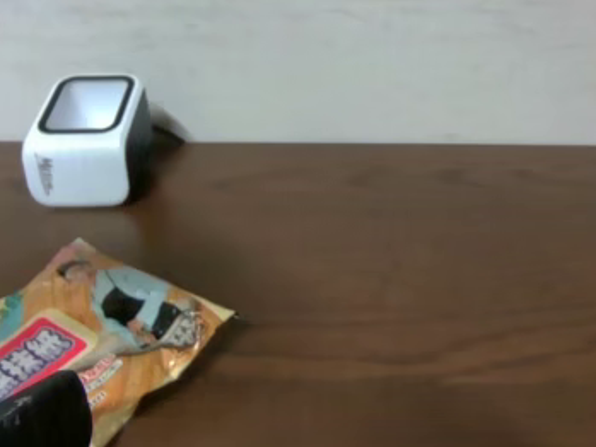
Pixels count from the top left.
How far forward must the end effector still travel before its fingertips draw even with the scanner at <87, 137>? 37.0 centimeters
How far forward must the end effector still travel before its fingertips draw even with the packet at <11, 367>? 14.7 centimeters
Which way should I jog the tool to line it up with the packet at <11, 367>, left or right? left
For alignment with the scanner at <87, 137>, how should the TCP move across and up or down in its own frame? left: 23.1 centimeters, down: 5.6 centimeters
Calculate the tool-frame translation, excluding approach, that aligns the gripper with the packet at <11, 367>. left: 17.8 centimeters, down: 11.1 centimeters
